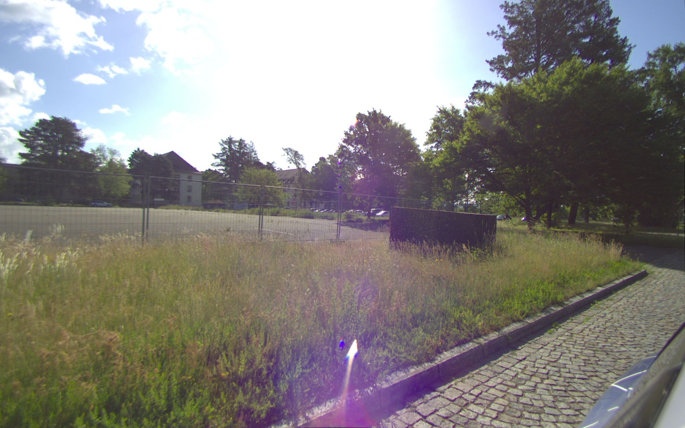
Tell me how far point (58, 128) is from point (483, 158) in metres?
89.1

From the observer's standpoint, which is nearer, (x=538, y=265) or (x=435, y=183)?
(x=538, y=265)

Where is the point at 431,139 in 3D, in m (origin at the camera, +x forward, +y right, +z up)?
(31.22, 8.26, 5.97)

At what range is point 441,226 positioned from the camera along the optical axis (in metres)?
8.37

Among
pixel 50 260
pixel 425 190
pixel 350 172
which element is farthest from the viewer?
pixel 350 172

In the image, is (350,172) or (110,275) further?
(350,172)

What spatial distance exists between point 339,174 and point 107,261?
3633 centimetres

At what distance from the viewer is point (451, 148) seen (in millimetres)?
25219

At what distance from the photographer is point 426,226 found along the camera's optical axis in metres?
8.32

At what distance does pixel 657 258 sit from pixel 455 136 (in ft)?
52.7

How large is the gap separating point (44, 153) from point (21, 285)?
304ft

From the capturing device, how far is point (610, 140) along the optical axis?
1911 centimetres

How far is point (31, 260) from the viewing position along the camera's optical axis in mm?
5335

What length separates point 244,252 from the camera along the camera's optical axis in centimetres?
644

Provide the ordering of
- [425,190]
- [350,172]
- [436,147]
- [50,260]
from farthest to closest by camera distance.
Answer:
[350,172]
[425,190]
[436,147]
[50,260]

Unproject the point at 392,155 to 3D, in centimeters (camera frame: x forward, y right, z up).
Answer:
(3571, 553, 531)

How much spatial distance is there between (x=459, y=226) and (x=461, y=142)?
16129mm

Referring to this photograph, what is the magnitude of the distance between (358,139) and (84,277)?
108 feet

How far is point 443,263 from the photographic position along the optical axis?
20.5ft

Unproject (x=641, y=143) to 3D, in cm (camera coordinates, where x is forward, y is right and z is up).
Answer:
(1914, 1642, 345)

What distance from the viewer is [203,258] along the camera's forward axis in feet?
19.4

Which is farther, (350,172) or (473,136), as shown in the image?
(350,172)

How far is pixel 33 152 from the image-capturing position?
7398 cm
